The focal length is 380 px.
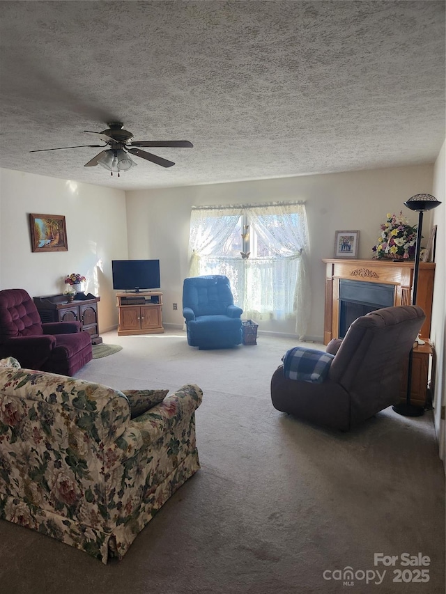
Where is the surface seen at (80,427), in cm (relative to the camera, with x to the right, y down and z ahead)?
(-65, 60, 175)

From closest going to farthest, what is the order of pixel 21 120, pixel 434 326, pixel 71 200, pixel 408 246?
pixel 21 120, pixel 434 326, pixel 408 246, pixel 71 200

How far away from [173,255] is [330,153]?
11.5 feet

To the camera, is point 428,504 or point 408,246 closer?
point 428,504

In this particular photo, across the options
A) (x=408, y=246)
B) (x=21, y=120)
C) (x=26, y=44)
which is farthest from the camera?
(x=408, y=246)

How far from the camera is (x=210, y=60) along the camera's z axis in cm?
201

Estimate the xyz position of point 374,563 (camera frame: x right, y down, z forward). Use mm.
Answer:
(727, 1279, 1833)

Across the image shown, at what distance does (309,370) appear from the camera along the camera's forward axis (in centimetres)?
303

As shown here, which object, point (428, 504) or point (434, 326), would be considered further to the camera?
point (434, 326)

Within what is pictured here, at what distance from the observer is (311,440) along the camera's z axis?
2.94 metres

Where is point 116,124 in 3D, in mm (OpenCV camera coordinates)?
(-840, -1351, 3002)

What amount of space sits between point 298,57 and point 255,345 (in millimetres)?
4222

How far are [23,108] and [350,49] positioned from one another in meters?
2.18

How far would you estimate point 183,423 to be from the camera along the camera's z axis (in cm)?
235

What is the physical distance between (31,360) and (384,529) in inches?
142

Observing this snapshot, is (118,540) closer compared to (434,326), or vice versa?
(118,540)

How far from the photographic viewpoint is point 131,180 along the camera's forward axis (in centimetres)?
577

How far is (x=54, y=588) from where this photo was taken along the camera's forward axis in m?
1.74

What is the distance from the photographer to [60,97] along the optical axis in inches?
97.7

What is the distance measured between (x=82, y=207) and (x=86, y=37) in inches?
181

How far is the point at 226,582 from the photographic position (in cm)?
174

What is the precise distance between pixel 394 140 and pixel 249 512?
345 centimetres

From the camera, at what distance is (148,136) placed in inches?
136
